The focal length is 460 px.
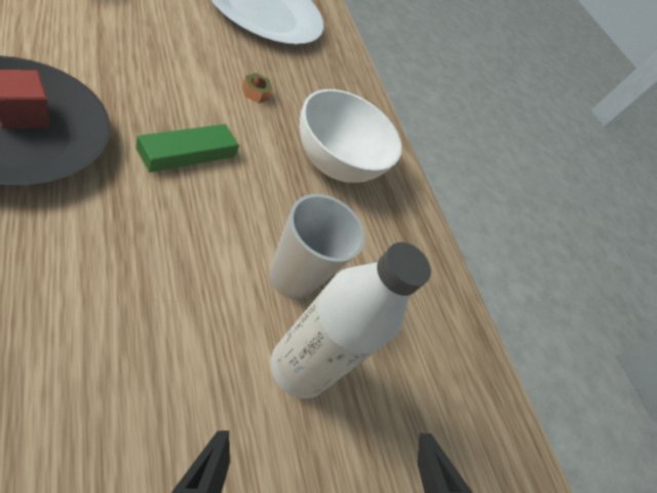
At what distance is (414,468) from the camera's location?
39.5 centimetres

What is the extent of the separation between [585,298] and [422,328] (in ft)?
6.01

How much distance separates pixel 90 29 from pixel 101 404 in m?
0.42

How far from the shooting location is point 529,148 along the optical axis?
2.54m

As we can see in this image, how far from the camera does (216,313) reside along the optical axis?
0.40 m

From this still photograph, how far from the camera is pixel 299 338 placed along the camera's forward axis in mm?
341

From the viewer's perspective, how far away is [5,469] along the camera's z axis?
0.29 metres

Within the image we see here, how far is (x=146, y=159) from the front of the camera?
1.458ft

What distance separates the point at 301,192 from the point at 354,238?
138 mm

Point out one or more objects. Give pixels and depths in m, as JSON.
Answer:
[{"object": "block", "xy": [186, 147], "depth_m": 0.460}, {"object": "bottle", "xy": [349, 321], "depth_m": 0.291}, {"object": "nut", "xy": [257, 87], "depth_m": 0.561}, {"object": "cup", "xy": [323, 236], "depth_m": 0.434}, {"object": "plate", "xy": [64, 135], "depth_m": 0.429}, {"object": "bowl", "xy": [347, 137], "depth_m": 0.591}]

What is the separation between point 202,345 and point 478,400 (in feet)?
0.91

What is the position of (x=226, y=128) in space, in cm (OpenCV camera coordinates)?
(-11.1, -12.7, 49.7)

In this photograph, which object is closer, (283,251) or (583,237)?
(283,251)

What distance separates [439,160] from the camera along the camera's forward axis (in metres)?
2.12

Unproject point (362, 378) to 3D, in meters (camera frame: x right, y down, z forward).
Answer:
(0.032, 0.121, 0.423)

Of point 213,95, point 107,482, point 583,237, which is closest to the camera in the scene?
point 107,482

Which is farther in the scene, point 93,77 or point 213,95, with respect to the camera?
point 213,95

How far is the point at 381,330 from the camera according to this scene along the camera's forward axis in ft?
0.96
